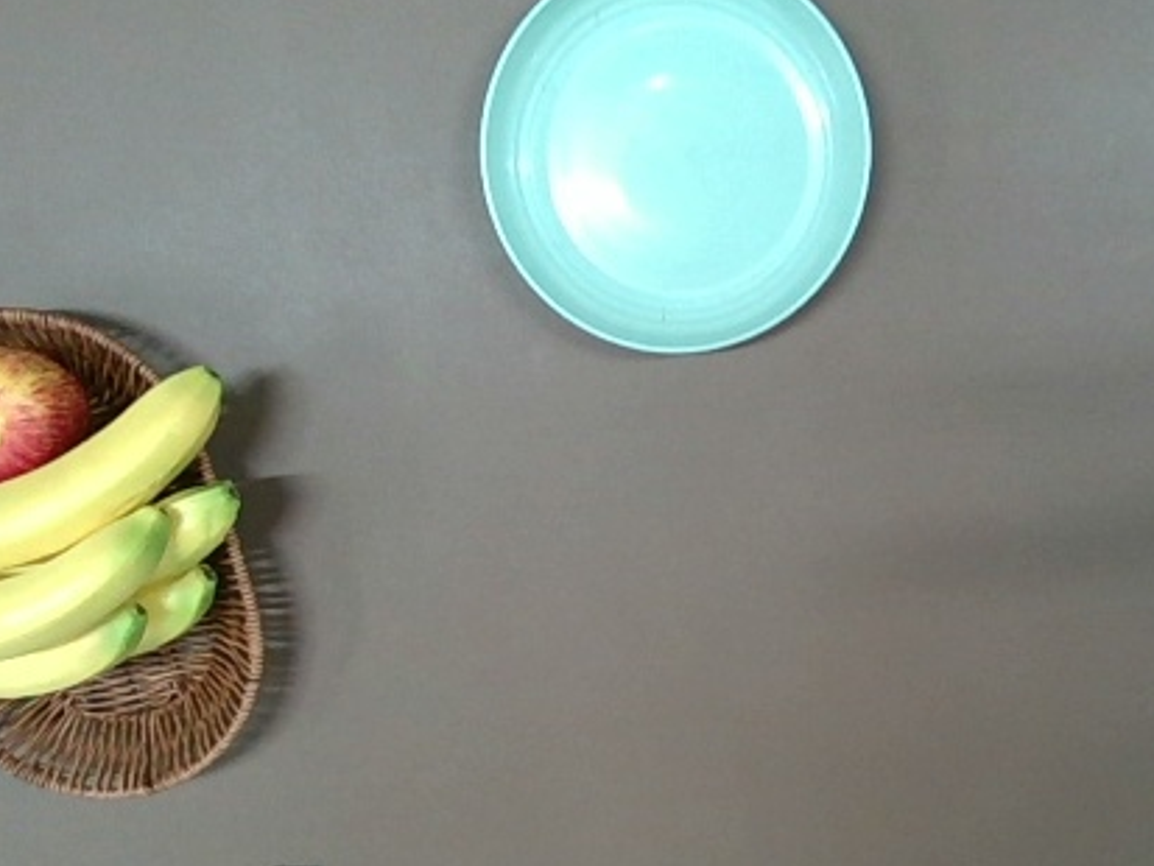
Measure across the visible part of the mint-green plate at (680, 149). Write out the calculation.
Actual size ≈ 19.8 cm
Opposite edges: (481, 148), (870, 148)
Size in the image = 870 − 481 = 389 px
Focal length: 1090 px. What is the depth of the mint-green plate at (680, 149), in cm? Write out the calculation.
Distance = focal length × actual size / size in the image = 1090 × 19.8 / 389 = 55.5 cm
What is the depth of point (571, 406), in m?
0.600
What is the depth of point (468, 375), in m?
0.597
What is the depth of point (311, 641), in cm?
63.1
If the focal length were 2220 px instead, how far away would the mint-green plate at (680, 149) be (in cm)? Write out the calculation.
Distance = focal length × actual size / size in the image = 2220 × 19.8 / 389 = 113.0 cm
